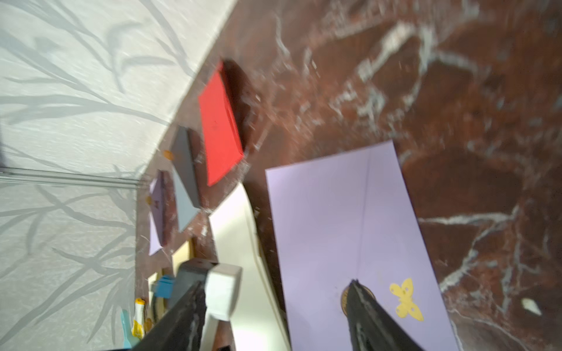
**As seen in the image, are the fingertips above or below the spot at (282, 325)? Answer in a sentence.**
In the image, the fingertips are above the spot at (282, 325).

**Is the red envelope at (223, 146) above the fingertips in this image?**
Yes.

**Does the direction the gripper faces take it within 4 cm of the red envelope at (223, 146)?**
No.

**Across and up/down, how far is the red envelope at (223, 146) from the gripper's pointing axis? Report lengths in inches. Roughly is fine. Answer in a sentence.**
The alignment correction needed for the red envelope at (223, 146) in the end effector's frame is 4 in to the left and 1 in down.

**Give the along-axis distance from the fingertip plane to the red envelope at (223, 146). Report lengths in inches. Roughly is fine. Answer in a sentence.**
The gripper's remaining advance to be level with the red envelope at (223, 146) is 11 in.

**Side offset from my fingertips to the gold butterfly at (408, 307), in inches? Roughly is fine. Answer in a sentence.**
Relative to the jaws, the side-to-side position of the gold butterfly at (408, 307) is 4 in to the right.

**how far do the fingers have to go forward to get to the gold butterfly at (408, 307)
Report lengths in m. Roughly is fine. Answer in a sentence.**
Moving straight along its axis, the tool tip reaches the level of the gold butterfly at (408, 307) after 0.03 m.

